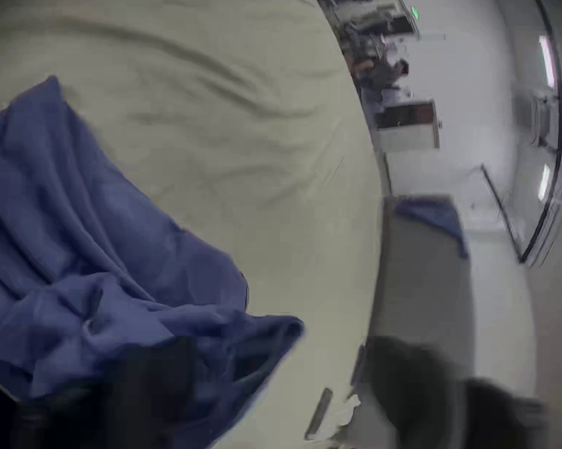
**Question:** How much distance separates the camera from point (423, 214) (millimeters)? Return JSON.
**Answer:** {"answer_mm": 1039}

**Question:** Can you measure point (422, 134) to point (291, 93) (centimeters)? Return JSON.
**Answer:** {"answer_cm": 741.9}

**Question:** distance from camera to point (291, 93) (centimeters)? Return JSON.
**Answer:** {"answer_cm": 33.1}

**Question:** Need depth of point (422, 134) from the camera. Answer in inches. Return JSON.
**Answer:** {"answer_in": 214.5}

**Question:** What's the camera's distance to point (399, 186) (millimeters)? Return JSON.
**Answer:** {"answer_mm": 7175}

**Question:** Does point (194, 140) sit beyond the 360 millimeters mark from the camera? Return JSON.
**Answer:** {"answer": false}

